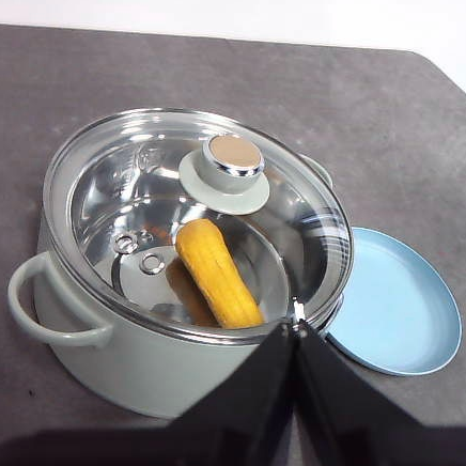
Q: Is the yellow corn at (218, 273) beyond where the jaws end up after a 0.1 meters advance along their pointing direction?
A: yes
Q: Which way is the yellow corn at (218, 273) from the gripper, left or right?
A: left
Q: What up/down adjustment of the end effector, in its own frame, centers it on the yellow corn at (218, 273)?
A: down 0.101 meters
